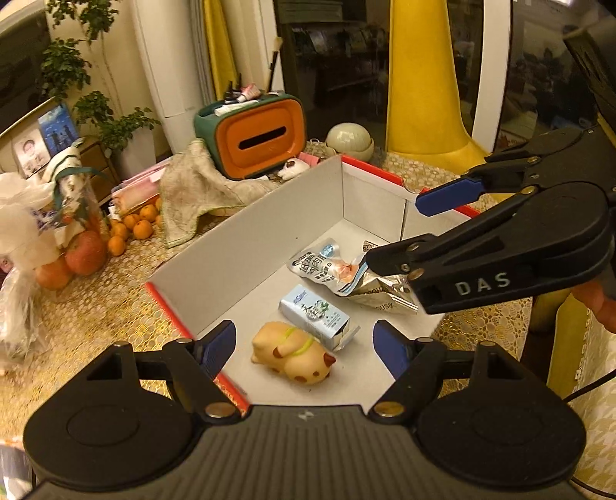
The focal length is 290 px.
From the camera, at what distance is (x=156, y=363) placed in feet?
0.277

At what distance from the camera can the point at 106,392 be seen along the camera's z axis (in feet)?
0.182

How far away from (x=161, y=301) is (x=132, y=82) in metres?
1.689

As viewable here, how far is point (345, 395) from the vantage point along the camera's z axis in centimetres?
24.8

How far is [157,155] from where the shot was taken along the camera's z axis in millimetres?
1508

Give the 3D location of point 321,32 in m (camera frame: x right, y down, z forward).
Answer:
(0.125, -1.680, 1.689)

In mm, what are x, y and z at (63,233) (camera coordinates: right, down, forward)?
(-383, -35, 335)

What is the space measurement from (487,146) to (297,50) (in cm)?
121.5

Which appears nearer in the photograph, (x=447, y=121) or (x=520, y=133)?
(x=447, y=121)

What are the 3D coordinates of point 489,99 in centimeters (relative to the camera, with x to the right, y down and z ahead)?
(64.2, -54.3, 73.9)

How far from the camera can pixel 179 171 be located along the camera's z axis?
481 mm

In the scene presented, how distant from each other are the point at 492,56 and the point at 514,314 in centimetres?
88.1

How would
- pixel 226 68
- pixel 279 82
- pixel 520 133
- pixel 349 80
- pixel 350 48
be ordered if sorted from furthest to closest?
pixel 349 80 > pixel 350 48 > pixel 520 133 > pixel 279 82 > pixel 226 68

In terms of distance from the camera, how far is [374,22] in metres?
1.886

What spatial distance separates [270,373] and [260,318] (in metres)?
0.069

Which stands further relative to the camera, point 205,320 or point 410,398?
point 205,320

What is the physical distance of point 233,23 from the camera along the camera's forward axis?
1.084 m

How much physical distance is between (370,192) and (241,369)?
10.15 inches

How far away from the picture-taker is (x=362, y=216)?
15.40 inches

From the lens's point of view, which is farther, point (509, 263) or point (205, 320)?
point (205, 320)

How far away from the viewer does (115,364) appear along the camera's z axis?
0.077 meters

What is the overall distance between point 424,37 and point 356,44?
6.809ft

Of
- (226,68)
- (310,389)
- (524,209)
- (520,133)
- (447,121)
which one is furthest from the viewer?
(520,133)
